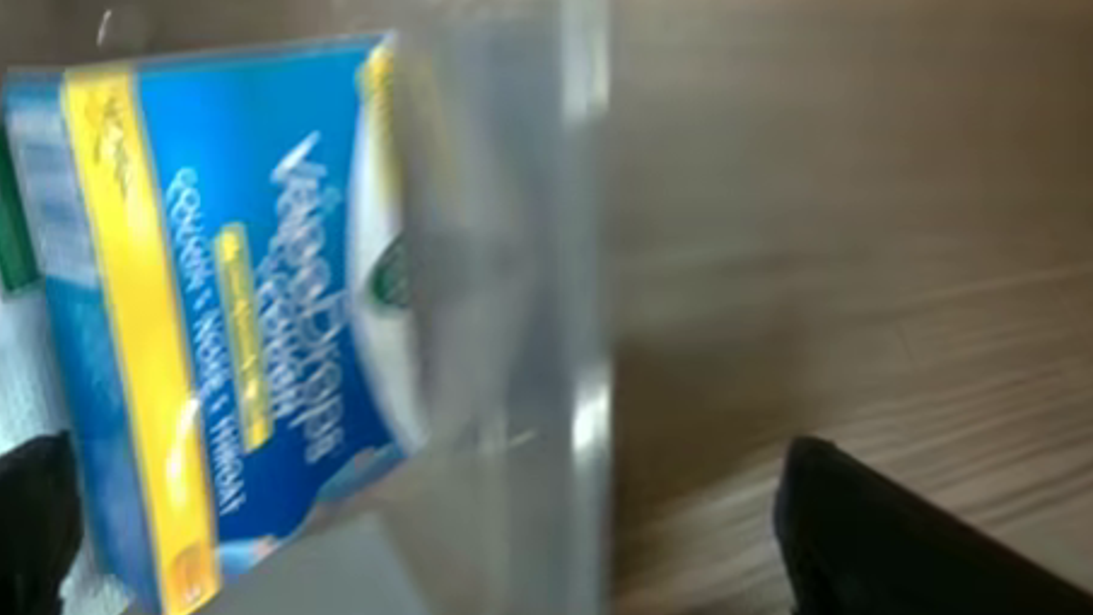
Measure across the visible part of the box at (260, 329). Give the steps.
Actual size ≈ 7.7 cm
Edges: (57, 352), (408, 314)
Size in pixels = √((408 − 57)² + (352 − 314)²) = 353 px
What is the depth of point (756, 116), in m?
0.270
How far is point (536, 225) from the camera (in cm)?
24.6
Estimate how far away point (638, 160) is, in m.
0.255
